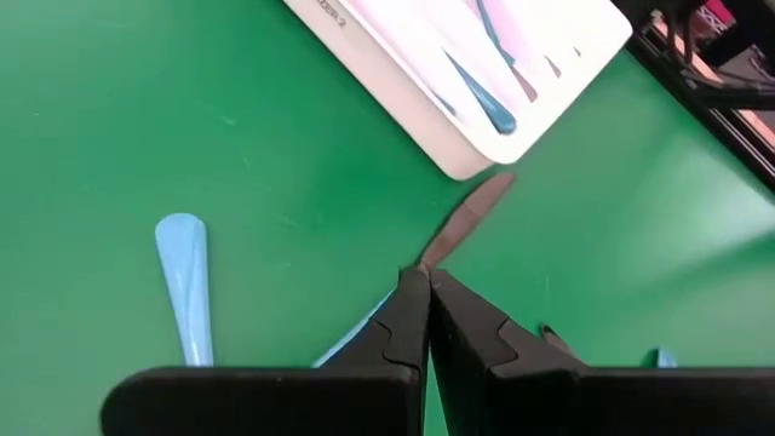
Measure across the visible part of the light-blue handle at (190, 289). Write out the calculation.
Real size ≈ 1.6 cm
Edges: (169, 291), (207, 288)
Size in the image = √((207 − 169)² + (291 − 288)²) = 38 px
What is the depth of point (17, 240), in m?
0.162
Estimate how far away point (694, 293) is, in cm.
34.1
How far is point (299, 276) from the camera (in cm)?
20.4
